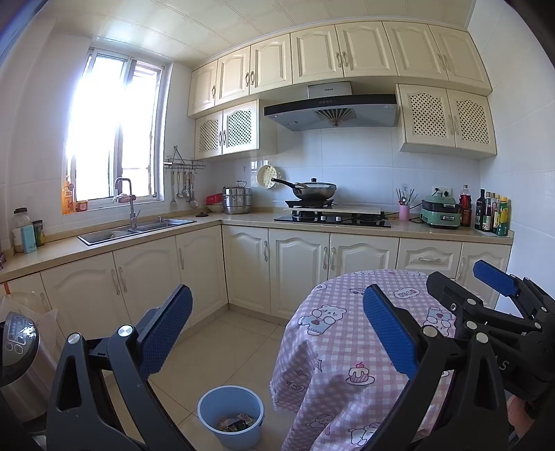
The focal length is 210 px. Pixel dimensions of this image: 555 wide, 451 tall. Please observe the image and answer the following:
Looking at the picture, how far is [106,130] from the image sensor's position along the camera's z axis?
1201mm

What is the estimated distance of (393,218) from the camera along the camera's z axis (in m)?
1.429

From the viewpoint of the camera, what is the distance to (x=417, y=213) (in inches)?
56.16

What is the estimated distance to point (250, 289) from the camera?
5.122 ft

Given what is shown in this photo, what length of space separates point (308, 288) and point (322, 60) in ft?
5.221

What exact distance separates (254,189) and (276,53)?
1286 millimetres

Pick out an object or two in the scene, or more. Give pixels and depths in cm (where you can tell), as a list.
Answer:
- blue trash bucket (231, 416)
- counter (242, 222): 147.6 cm
- sink (135, 228)
- cooker (17, 343)

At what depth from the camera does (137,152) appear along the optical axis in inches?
61.32

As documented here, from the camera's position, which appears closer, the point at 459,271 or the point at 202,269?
the point at 459,271

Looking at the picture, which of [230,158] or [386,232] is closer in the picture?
[386,232]

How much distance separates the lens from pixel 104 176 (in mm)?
1259

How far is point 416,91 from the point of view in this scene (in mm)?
1019

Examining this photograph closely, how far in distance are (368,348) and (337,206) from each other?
51.10 inches

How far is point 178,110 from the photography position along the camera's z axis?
1697 millimetres

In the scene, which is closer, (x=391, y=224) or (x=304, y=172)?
(x=391, y=224)

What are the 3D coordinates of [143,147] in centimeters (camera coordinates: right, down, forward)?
(-123.6, -71.6, 160.2)

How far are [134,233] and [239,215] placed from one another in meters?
0.904

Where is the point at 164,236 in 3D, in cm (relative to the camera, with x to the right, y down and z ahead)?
(-65.3, 6.3, 112.3)
